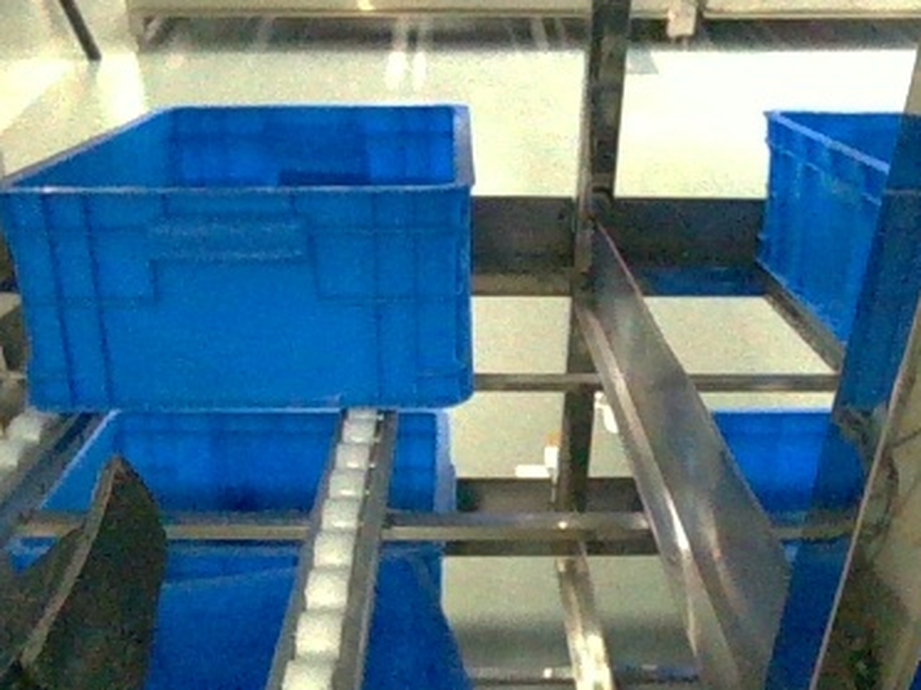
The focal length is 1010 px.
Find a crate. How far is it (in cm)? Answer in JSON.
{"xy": [219, 258], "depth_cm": 66.4}
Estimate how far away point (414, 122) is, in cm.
106.6
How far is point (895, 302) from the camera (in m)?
0.296
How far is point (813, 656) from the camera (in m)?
0.369
